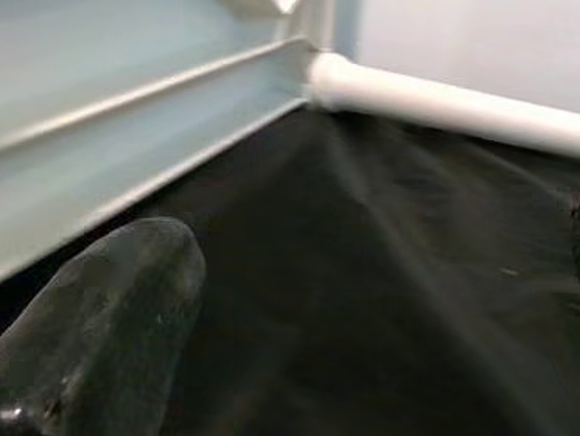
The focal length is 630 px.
(1) Can you tell how far the spot at column 507, row 215 is from the camera?
(1) 56.3 cm
(2) 37.2 cm
Solution: (2) 37.2 cm
(2) i need the depth for the spot at column 347, row 242
(1) 32.7 cm
(2) 56.8 cm
Solution: (1) 32.7 cm
(3) Who's closer to the camera, the spot at column 440, row 270 or the spot at column 445, row 159?
(1) the spot at column 440, row 270
(2) the spot at column 445, row 159
Solution: (1) the spot at column 440, row 270
(4) In this picture, how far from the camera is the spot at column 125, row 421?
(1) 4.6 cm
(2) 7.4 cm
Solution: (2) 7.4 cm
(5) From where this photo was taken, how far away is the spot at column 426, row 305?
(1) 27.4 cm
(2) 16.4 cm
(3) 9.8 cm
Solution: (1) 27.4 cm
